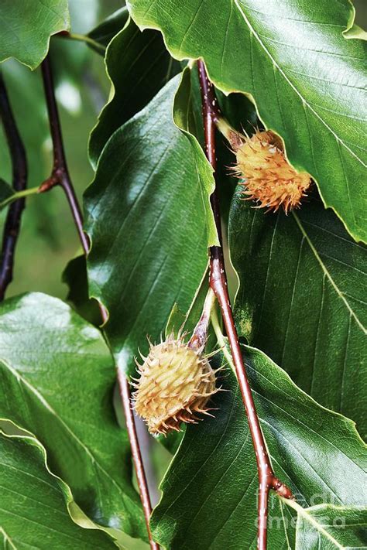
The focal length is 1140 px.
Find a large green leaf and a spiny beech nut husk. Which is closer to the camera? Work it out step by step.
Large green leaf: pixel (148, 225), depth ≈ 28.5 cm
Spiny beech nut husk: pixel (173, 386), depth ≈ 23.7 cm
Compare the depths: 23.7 < 28.5
Closer: spiny beech nut husk
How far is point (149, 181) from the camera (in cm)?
28.3
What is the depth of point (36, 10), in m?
0.264
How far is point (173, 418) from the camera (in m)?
0.238
